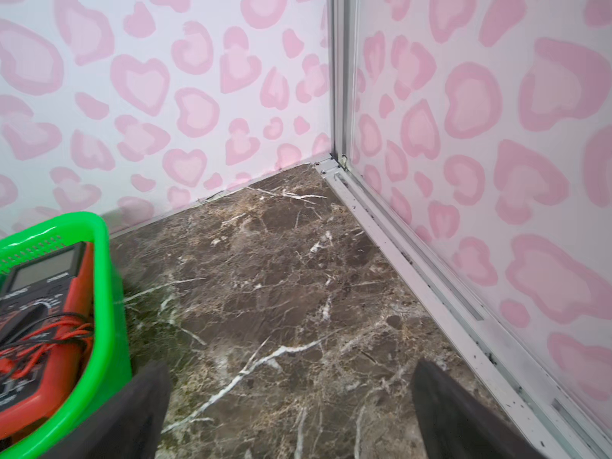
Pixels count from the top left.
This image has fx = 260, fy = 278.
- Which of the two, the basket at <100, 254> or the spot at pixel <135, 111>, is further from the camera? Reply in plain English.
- Of the basket at <100, 254> and the spot at pixel <135, 111>, the one farther from the camera is the spot at pixel <135, 111>.
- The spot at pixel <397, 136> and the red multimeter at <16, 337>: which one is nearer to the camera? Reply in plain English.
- Between the red multimeter at <16, 337> and the spot at pixel <397, 136>, the nearer to the camera turns out to be the red multimeter at <16, 337>.
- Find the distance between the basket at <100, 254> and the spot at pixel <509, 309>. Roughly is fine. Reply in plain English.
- The basket at <100, 254> and the spot at pixel <509, 309> are 19 inches apart.
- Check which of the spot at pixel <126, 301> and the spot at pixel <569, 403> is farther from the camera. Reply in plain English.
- Comparing how far the spot at pixel <126, 301> and the spot at pixel <569, 403> are from the camera, the farther is the spot at pixel <126, 301>.
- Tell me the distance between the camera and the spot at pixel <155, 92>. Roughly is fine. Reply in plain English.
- The spot at pixel <155, 92> has a depth from the camera of 14 inches.
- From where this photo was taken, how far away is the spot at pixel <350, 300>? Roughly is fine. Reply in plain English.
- The spot at pixel <350, 300> has a depth from the camera of 13 inches.
